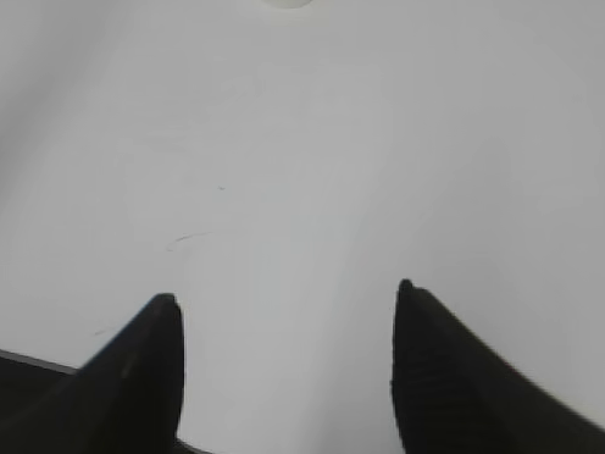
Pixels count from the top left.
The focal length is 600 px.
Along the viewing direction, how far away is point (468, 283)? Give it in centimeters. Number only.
36.4

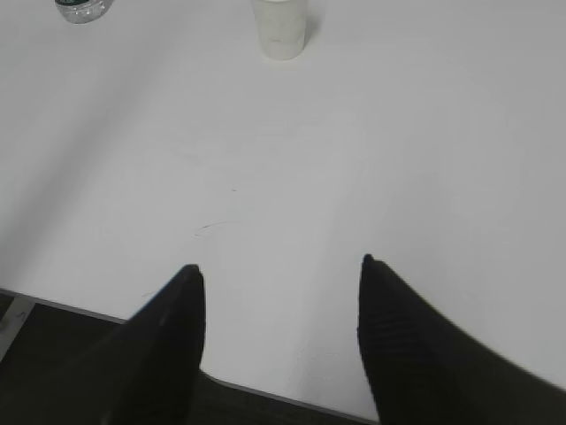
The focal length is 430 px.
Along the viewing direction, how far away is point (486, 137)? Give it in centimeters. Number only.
43.6

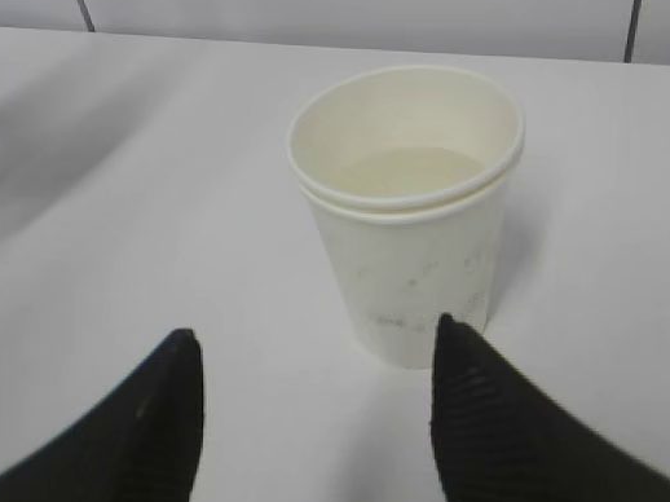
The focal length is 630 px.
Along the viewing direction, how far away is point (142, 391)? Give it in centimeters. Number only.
9.2

